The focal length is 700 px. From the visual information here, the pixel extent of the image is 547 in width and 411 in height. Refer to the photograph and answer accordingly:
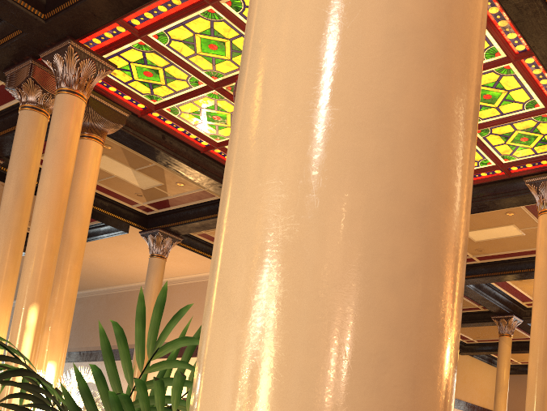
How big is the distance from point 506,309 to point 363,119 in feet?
59.1

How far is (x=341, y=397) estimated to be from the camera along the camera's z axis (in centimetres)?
75

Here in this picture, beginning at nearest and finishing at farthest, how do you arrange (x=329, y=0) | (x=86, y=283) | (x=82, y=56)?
1. (x=329, y=0)
2. (x=82, y=56)
3. (x=86, y=283)

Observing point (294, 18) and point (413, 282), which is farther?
point (294, 18)

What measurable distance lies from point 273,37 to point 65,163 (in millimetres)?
8369

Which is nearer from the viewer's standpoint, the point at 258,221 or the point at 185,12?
the point at 258,221

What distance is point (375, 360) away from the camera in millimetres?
771

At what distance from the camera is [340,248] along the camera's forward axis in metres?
0.81

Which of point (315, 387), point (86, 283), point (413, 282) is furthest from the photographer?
point (86, 283)

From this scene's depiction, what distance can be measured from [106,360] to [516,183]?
430 inches

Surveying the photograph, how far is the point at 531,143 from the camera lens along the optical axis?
34.0 ft

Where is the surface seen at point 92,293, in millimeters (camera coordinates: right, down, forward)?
(-5680, 2814, 22888)

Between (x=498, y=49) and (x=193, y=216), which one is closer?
(x=498, y=49)

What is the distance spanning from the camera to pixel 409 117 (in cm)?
89

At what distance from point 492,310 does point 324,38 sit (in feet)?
59.1

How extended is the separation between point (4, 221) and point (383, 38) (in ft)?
29.6

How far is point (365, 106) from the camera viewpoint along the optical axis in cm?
88

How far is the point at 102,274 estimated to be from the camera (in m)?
21.0

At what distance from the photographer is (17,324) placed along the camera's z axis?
8.21 m

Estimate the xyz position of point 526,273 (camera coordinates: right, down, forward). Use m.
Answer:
(5.43, 1.39, 14.78)

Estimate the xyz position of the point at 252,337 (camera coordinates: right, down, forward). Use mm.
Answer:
(-24, 150, 808)

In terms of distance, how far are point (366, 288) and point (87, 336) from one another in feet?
74.3

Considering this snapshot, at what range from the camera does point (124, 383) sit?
2031 centimetres
